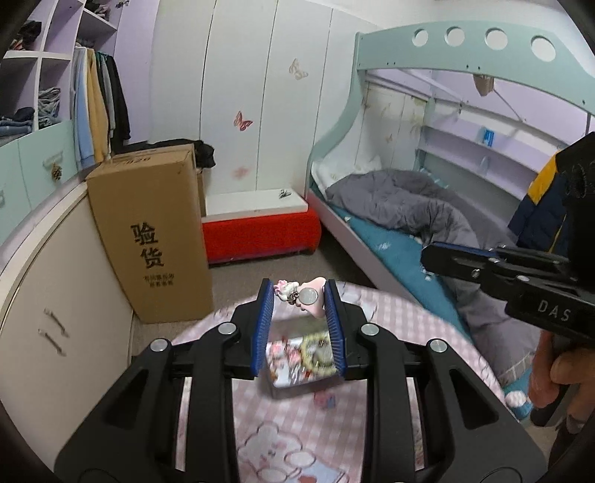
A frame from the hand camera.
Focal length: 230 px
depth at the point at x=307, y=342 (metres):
0.309
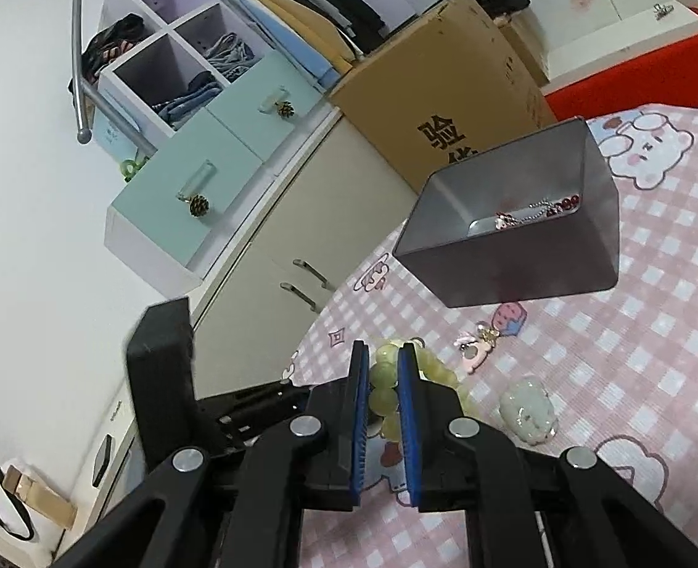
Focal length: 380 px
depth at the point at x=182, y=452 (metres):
0.070
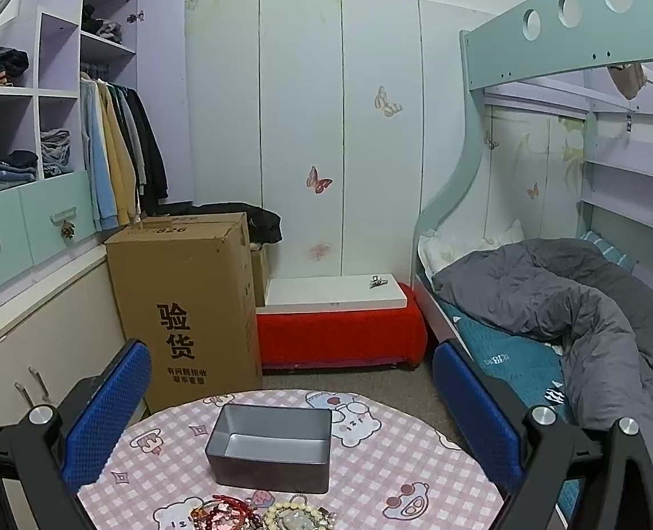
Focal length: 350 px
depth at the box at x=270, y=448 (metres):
0.431
